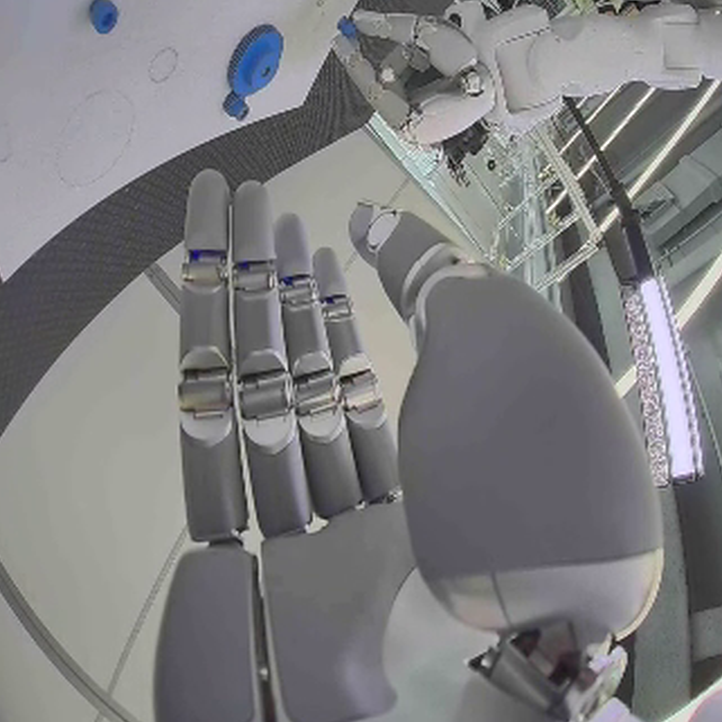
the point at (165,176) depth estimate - 25cm.
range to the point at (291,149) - 48cm.
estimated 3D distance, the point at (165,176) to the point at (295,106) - 21cm.
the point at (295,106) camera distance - 37cm.
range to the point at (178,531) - 94cm.
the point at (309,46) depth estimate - 27cm.
